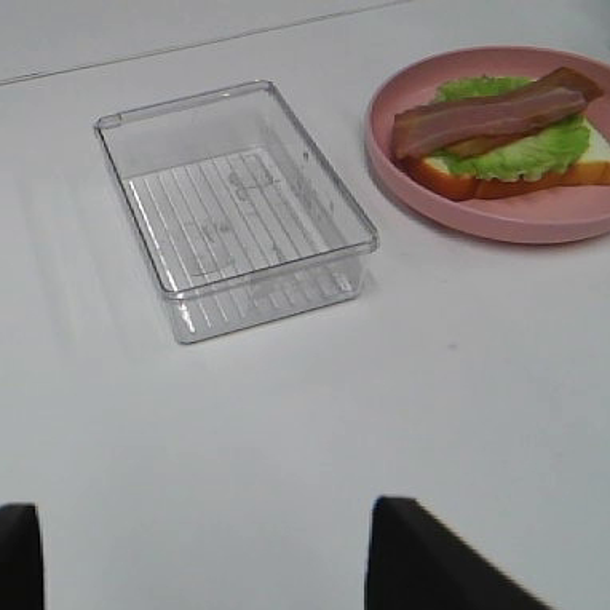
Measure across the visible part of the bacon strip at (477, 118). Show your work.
Physical size ≈ 14.8 cm
Opposite edges: (392, 142), (598, 86)
Size in pixels = sqrt((598 - 392)^2 + (142 - 86)^2) = 213 px
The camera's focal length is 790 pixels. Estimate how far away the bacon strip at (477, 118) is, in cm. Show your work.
Depth = focal length * physical size / size in pixels = 790 * 14.8 / 213 = 54.9 cm
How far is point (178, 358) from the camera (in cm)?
47.0
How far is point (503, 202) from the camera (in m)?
0.54
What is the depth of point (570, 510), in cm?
39.1
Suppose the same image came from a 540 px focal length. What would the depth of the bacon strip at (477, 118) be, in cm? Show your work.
Depth = focal length * physical size / size in pixels = 540 * 14.8 / 213 = 37.5 cm
